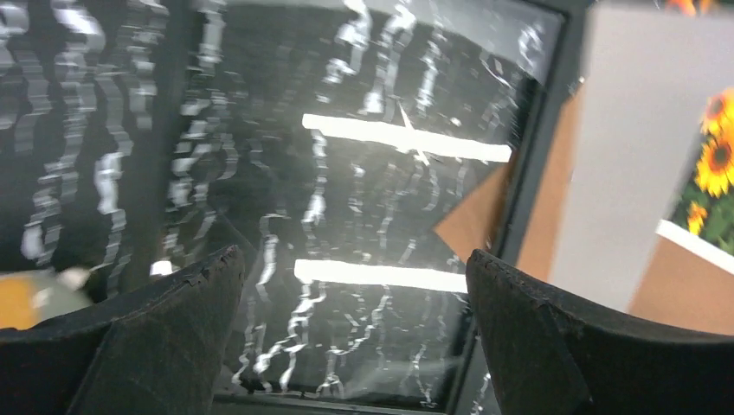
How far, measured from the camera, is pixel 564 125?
0.364 m

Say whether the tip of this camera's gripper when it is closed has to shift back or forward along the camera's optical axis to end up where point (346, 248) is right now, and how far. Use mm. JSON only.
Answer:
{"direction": "forward", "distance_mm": 209}

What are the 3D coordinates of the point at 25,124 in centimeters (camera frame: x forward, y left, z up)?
(30.1, 27.3, 7.1)

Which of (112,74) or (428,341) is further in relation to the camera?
(428,341)

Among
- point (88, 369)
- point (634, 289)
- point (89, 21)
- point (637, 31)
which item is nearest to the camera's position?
point (88, 369)

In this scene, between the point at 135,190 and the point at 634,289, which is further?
the point at 634,289

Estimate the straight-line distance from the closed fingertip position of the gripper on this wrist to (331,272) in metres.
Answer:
0.217

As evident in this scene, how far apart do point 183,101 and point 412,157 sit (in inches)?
8.12

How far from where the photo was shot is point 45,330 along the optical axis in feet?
0.227

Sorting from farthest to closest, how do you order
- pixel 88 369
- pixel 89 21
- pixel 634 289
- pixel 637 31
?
pixel 634 289
pixel 637 31
pixel 89 21
pixel 88 369

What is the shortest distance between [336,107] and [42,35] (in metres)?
0.238

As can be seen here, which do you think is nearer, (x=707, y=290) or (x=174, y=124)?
(x=174, y=124)

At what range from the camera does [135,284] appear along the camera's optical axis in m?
0.335

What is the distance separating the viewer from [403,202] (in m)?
0.358

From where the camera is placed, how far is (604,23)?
35.5cm

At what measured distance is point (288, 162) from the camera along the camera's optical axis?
33.7 cm

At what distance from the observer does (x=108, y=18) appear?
0.296 m

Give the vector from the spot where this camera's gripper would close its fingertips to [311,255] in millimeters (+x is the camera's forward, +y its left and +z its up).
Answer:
(205, 44, -24)

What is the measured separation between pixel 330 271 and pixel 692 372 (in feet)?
1.053

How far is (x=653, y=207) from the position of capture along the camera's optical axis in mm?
397

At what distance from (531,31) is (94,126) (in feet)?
1.299

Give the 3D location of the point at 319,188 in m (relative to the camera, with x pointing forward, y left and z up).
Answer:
(0.344, 0.037, 0.021)

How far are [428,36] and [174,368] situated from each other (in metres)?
0.328

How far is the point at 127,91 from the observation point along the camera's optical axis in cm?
30.7

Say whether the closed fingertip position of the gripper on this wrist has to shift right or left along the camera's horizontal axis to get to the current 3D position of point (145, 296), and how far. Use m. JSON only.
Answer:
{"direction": "left", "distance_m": 0.052}

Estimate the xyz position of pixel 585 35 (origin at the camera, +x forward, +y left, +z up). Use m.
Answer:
(0.354, -0.216, 0.168)

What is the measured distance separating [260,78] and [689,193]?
1.508 ft
